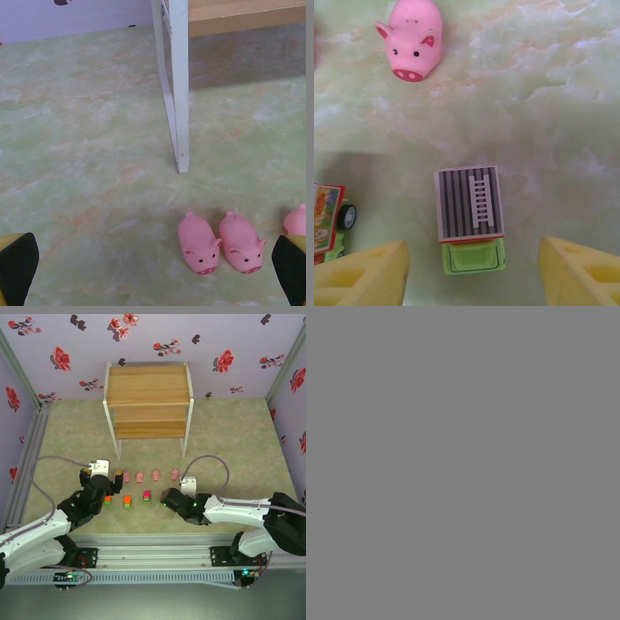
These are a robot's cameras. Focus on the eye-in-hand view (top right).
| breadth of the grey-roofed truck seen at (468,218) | 0.027m. |
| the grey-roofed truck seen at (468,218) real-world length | 0.047m. |
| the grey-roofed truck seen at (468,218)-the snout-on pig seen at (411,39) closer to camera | The grey-roofed truck. |
